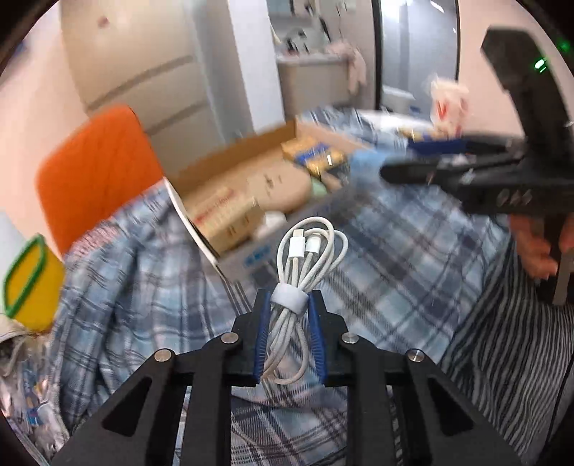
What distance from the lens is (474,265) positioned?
17.1 centimetres

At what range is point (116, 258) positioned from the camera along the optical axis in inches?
8.67

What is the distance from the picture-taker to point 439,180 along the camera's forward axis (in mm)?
102

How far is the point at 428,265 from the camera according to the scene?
186 millimetres

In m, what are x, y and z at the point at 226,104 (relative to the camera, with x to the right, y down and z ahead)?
(-0.379, -0.869, 1.190)

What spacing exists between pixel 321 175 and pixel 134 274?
0.856ft

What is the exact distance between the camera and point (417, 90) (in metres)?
2.300

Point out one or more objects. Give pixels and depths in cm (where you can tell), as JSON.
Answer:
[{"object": "blue plaid shirt", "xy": [387, 258], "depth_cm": 20.1}, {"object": "open cardboard box", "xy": [229, 161], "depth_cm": 31.8}, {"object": "coiled white charging cable", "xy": [305, 265]}]

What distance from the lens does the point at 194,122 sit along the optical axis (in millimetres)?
840

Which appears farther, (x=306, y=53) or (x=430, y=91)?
(x=306, y=53)

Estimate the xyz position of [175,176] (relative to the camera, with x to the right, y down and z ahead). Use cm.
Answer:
(-15.7, -8.9, 27.6)

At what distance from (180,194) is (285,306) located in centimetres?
26.1

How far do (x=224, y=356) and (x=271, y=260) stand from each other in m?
0.153

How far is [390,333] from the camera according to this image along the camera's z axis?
15.4 centimetres

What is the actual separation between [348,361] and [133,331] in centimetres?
21.0

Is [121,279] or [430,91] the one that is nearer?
[121,279]

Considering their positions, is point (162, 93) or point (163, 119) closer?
point (162, 93)

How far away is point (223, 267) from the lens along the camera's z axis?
179 mm
